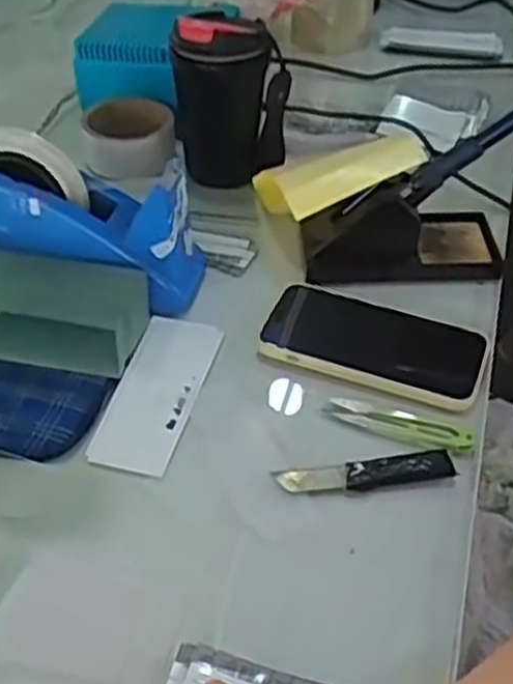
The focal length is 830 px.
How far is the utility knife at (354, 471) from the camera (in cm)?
53.7
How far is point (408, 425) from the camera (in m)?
0.567
